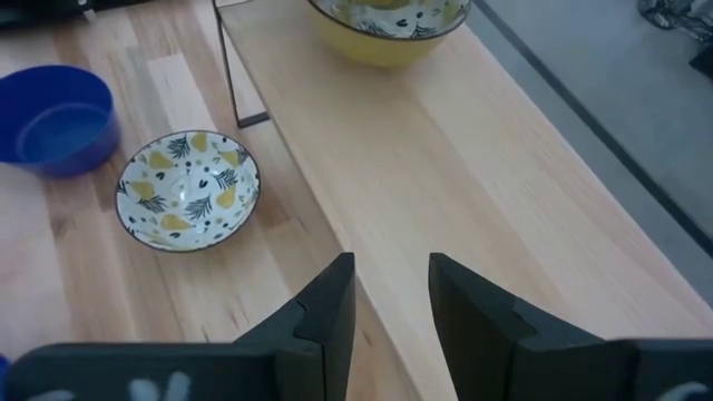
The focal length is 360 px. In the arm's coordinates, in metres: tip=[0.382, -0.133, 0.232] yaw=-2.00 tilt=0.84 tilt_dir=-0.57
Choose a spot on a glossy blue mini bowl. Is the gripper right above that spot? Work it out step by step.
Glossy blue mini bowl: at (60, 134)
Where the gripper would land: (350, 318)
Offset right in the image ≈ -0.292 m
Offset up in the image ≈ 0.202 m
Image right, in the arm's axes = (cos(yaw), sin(yaw)) = (cos(-2.00), sin(-2.00)) = (-0.416, -0.909)
Image up, in the arm's axes = (-sin(yaw), cos(yaw)) = (0.909, -0.416)
Move = offset right × image right + offset up × image up = -0.292 × (-0.416, -0.909) + 0.202 × (0.909, -0.416) = (0.305, 0.181) m
Target = tip + move = (0.382, -0.133) + (0.305, 0.181) = (0.687, 0.048) m
Length of the move = √(0.305² + 0.181²) = 0.355 m
Lined up (within 0.02 m)? 0.355 ≥ 0.02, so no
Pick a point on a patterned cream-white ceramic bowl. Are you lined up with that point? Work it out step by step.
Patterned cream-white ceramic bowl: at (189, 182)
Where the gripper would land: (350, 318)
Offset right in the image ≈ -0.146 m
Offset up in the image ≈ 0.148 m
Image right, in the arm's axes = (cos(yaw), sin(yaw)) = (cos(-2.00), sin(-2.00)) = (-0.416, -0.909)
Image up, in the arm's axes = (-sin(yaw), cos(yaw)) = (0.909, -0.416)
Move = offset right × image right + offset up × image up = -0.146 × (-0.416, -0.909) + 0.148 × (0.909, -0.416) = (0.195, 0.071) m
Target = tip + move = (0.382, -0.133) + (0.195, 0.071) = (0.577, -0.062) m
Length of the move = √(0.195² + 0.071²) = 0.208 m
Lined up (within 0.02 m)? 0.208 ≥ 0.02, so no
